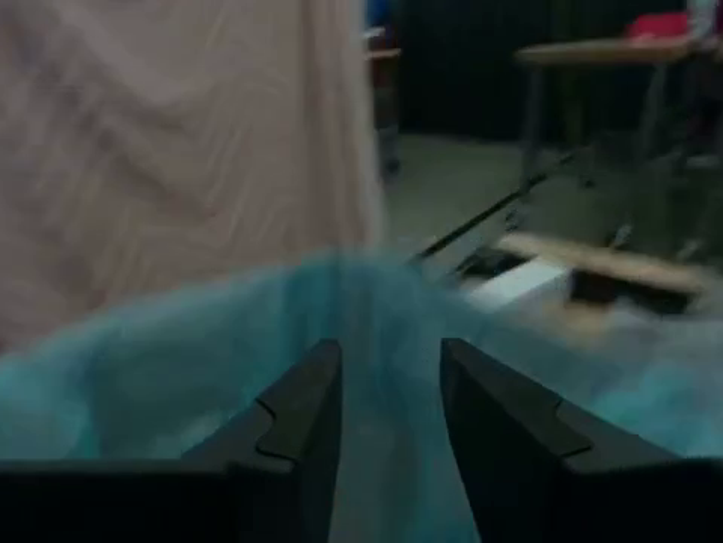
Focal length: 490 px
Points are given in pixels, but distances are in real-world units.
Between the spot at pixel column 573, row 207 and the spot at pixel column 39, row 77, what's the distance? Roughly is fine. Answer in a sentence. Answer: The estimated distance from the spot at pixel column 39, row 77 to the spot at pixel column 573, row 207 is 3025 mm.
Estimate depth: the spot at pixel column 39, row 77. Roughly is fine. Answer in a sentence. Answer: The depth at the spot at pixel column 39, row 77 is 777 mm.
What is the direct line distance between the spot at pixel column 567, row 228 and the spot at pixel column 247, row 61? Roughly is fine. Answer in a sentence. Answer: Measured in 3D, the distance from the spot at pixel column 567, row 228 to the spot at pixel column 247, row 61 is 2307 mm.
